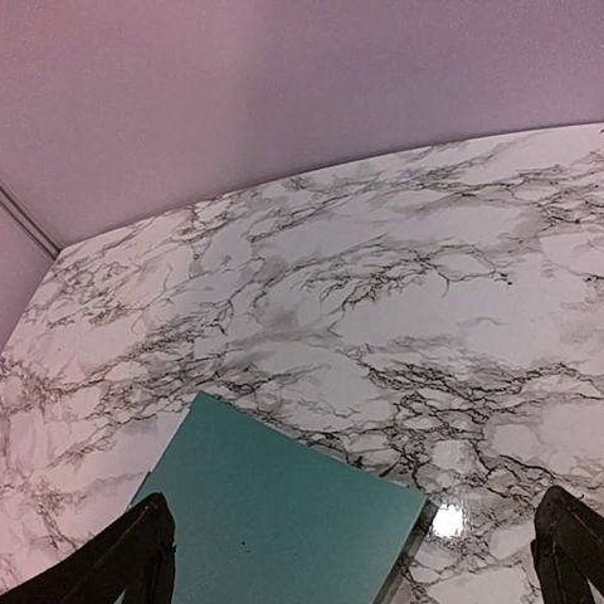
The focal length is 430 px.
Aligning the claw with the teal cover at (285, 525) in the gripper's frame takes 45 mm to the left and 166 mm down.
Moving straight along its axis, the tool tip reaches the level of the teal cover after 115 mm.
